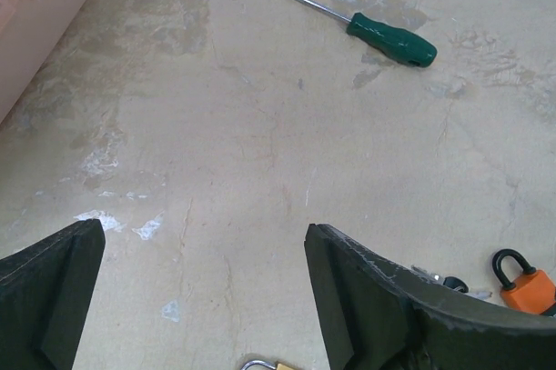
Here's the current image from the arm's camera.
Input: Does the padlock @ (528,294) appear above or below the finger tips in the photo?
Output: Below.
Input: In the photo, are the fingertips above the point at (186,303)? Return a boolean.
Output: True.
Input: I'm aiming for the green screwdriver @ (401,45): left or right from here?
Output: Right.
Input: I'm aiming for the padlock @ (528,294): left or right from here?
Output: Right.
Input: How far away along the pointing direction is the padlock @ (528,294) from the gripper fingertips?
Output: Approximately 61 millimetres.
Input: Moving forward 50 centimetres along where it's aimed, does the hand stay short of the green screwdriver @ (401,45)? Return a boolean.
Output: False
